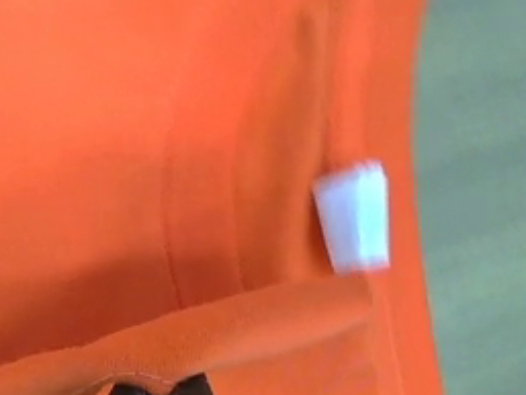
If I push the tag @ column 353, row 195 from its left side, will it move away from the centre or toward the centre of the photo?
away from the centre
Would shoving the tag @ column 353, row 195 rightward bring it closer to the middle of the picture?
no
